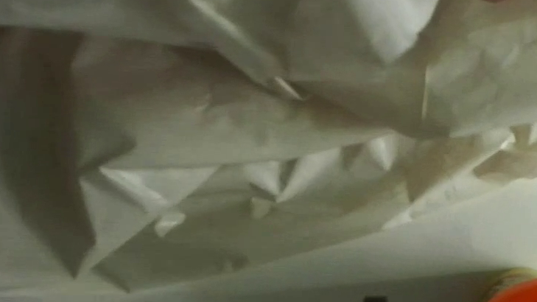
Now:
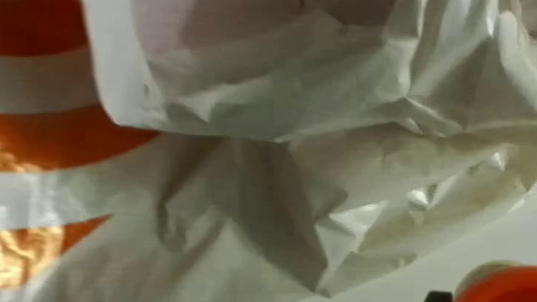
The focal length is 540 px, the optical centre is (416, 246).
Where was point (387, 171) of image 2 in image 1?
[207, 128]
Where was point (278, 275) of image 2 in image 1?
[22, 241]
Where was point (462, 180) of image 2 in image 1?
[331, 171]
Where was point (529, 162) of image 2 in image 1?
[422, 165]
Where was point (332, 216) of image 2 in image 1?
[106, 170]
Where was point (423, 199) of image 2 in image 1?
[273, 186]
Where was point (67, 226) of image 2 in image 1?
out of view
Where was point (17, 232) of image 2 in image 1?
out of view
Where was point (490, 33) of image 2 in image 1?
out of view
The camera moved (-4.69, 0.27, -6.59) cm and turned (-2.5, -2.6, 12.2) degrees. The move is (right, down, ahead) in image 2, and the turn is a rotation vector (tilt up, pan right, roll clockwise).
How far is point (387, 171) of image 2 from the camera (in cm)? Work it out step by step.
Match in image 1: (207, 128)
Lens distortion: small
With the camera's turn undone = (207, 128) rotated by (2.5, 2.6, -12.2) degrees = (211, 150)
Shift in x = 211 - 387 = -176 px
Pixels from centre = 211 - 416 = -205 px
Depth = (focal length * move right - pixels from centre * move ahead) / shift = (540 * (-4.69) - (-205) * (-6.59)) / (-176) = (-2532.6 - 1350.95) / (-176) = -3883.55 / (-176) = 22.1 cm
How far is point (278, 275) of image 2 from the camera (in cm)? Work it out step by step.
Match in image 1: (22, 241)
Lens distortion: small
With the camera's turn undone = (22, 241) rotated by (2.5, 2.6, -12.2) degrees = (64, 296)
Shift in x = 64 - 278 = -214 px
Pixels from centre = 64 - 416 = -352 px
Depth = (focal length * move right - pixels from centre * move ahead) / shift = (540 * (-4.69) - (-352) * (-6.59)) / (-214) = (-2532.6 - 2319.68) / (-214) = -4852.28 / (-214) = 22.7 cm
